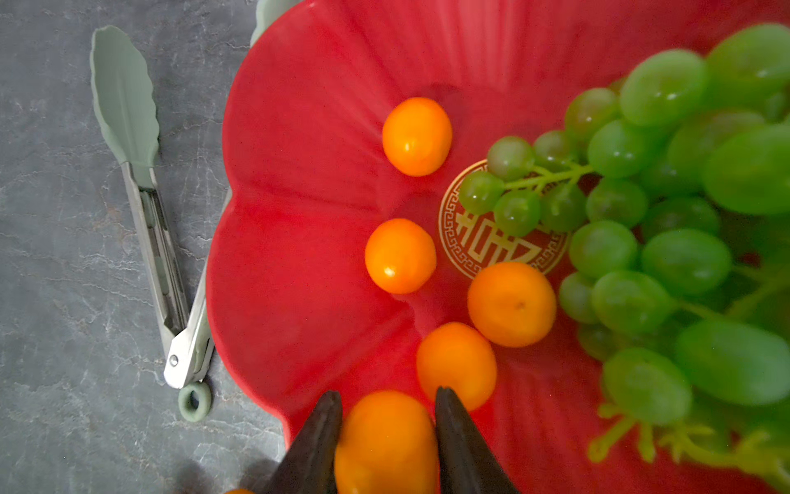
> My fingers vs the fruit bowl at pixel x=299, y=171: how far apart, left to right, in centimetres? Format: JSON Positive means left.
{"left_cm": 4.1}
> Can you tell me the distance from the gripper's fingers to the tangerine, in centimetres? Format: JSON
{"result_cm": 2.2}
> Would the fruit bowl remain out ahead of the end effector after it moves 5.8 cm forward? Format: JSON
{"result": true}
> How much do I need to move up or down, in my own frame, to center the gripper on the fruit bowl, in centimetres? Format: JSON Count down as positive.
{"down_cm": -5.7}
